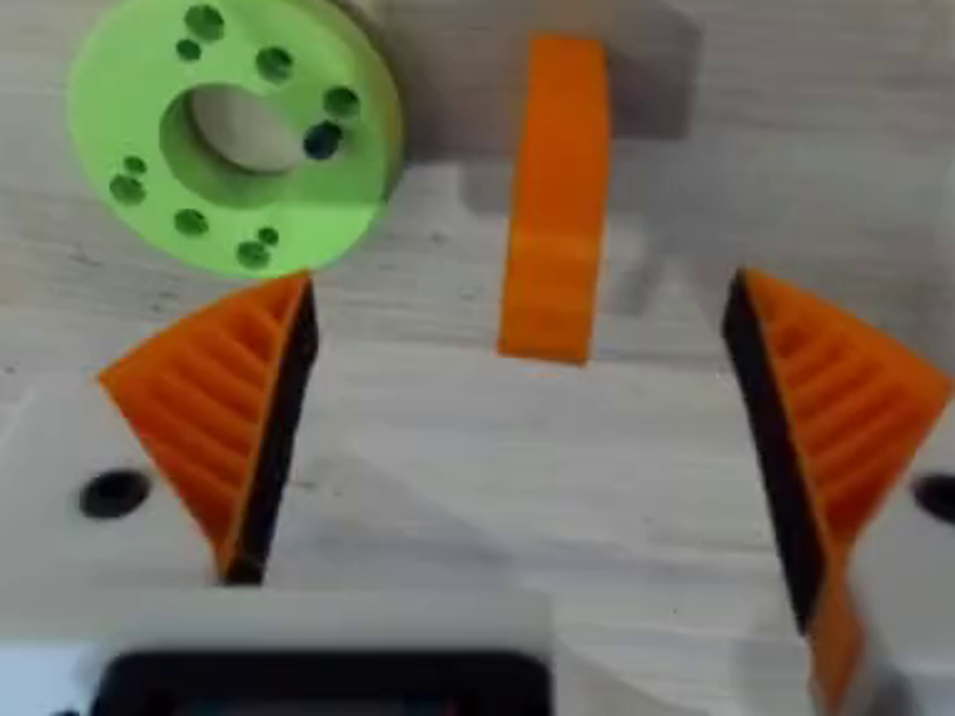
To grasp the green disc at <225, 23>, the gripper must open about 0.09 m.
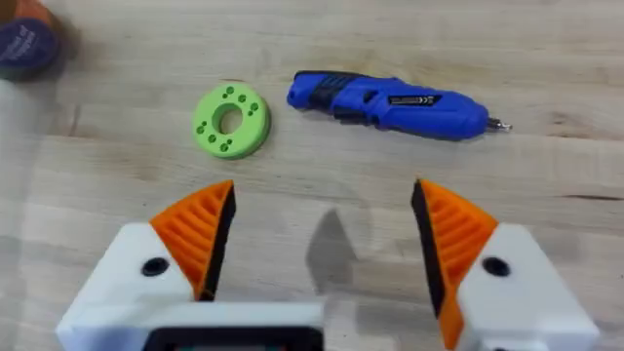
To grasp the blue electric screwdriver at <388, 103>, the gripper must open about 0.05 m.
